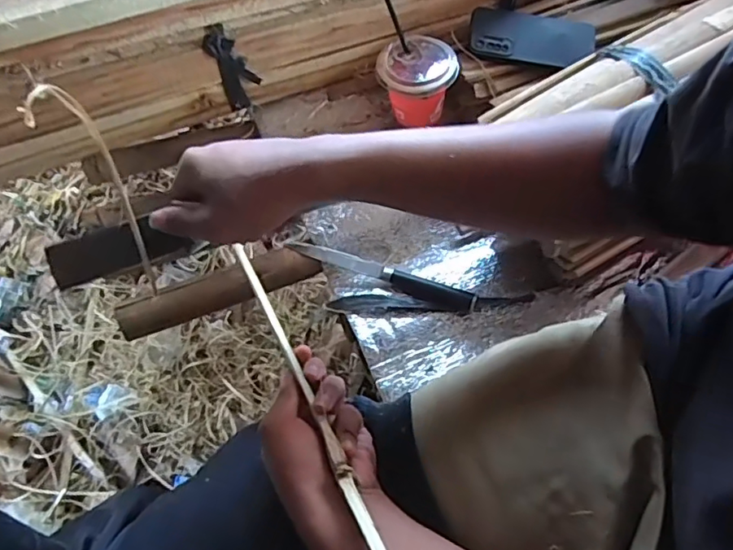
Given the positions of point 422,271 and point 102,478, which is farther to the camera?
point 102,478

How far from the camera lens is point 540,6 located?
28.62 inches

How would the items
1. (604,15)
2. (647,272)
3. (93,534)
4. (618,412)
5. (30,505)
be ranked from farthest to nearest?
(30,505) → (604,15) → (647,272) → (93,534) → (618,412)

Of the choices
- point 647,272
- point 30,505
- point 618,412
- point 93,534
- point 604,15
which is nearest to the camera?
point 618,412

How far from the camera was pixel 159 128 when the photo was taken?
2.261 ft

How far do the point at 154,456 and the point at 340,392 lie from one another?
2.427 feet

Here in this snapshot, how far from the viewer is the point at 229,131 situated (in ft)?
2.40

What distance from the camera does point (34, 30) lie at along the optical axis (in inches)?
21.64

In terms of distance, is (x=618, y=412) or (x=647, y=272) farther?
(x=647, y=272)

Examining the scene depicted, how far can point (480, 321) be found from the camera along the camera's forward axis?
23.76 inches

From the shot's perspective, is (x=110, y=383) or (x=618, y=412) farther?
(x=110, y=383)

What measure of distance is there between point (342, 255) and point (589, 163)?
0.33 m

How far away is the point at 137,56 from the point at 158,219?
32.8 centimetres

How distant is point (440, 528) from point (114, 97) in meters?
0.57

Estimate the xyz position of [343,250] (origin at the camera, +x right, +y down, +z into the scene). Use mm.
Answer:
(-26, -29, 652)

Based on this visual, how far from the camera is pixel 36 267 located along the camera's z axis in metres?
1.17

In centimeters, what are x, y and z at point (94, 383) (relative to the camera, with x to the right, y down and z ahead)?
(-51.3, 20.5, 106.5)

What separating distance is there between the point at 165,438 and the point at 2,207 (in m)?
0.67

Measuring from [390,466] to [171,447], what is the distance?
29.41 inches

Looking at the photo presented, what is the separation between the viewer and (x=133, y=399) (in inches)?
41.06

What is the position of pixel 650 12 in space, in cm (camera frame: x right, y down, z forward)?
(37.4, -34.5, 71.6)

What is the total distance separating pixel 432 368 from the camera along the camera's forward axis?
0.58 m

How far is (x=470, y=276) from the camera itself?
24.74 inches
